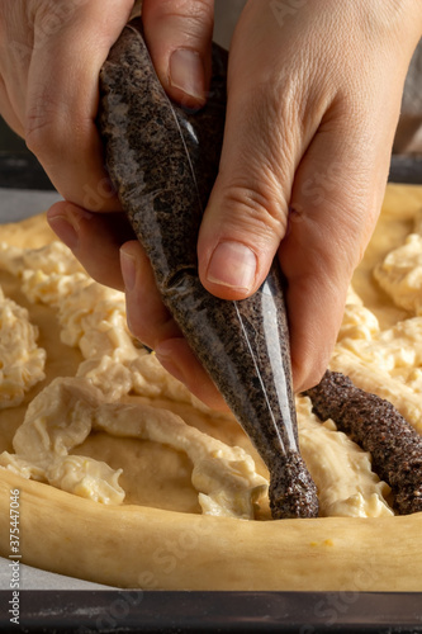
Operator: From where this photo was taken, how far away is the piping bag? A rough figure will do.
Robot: 40 centimeters.
